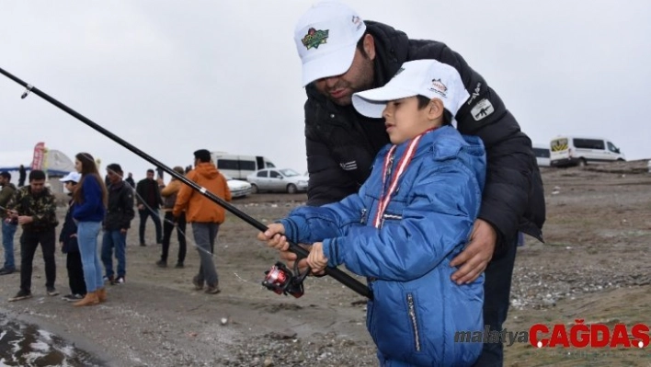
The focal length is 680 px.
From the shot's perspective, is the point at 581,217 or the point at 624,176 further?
the point at 624,176

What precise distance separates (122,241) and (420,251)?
396 inches

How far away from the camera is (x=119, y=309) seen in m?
9.41

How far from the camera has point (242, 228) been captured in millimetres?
20078

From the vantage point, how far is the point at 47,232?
34.9ft

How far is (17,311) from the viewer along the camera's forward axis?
382 inches

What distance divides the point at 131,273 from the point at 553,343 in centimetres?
954

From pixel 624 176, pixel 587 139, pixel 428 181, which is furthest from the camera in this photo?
pixel 587 139

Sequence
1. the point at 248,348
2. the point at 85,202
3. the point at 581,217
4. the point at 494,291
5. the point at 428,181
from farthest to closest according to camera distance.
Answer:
1. the point at 581,217
2. the point at 85,202
3. the point at 248,348
4. the point at 494,291
5. the point at 428,181

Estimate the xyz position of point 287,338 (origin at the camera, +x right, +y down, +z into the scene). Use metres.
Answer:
(-0.43, 1.74, 7.66)

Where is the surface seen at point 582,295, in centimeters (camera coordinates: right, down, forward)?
(331, 144, 876)

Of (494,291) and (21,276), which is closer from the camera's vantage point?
(494,291)

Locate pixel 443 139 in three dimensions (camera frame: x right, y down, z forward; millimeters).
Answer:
(504, -188, 2902)

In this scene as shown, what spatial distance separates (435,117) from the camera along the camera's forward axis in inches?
121

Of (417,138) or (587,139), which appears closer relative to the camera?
(417,138)

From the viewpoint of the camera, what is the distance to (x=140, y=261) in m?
14.7

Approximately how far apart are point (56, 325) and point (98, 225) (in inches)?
61.8

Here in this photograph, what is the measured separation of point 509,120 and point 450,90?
43cm

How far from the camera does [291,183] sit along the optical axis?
34.9 meters

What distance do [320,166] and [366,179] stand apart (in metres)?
0.35

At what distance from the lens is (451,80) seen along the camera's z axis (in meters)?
3.10

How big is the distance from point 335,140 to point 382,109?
15.5 inches

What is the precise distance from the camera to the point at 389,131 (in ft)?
10.3
